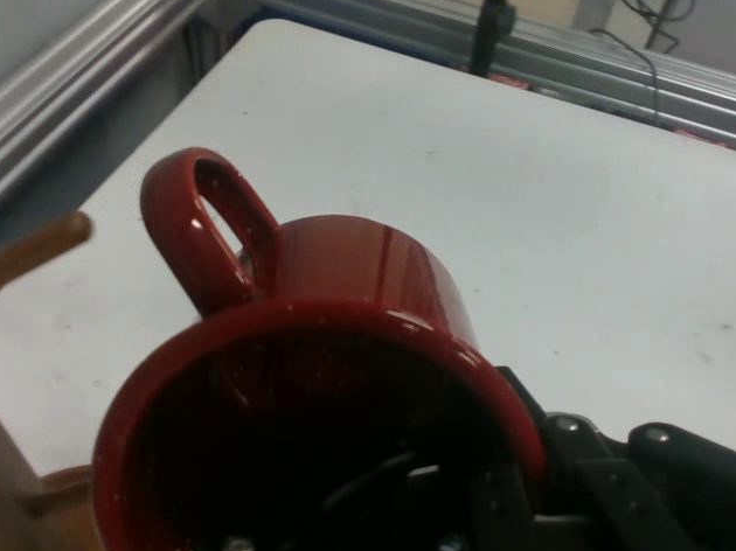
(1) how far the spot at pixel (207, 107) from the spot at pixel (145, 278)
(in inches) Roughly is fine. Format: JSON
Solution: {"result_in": 9}
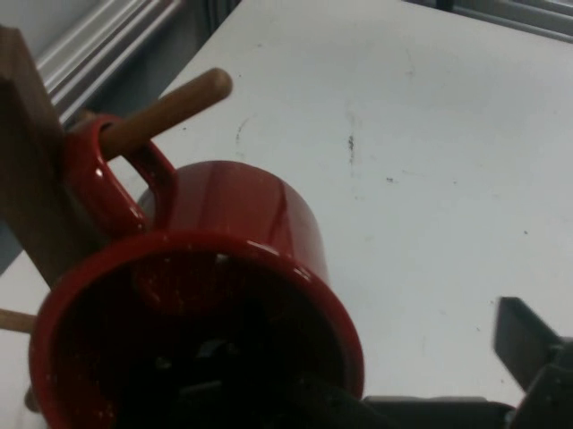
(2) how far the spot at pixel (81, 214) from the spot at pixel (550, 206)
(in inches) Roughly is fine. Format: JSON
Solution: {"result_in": 19}
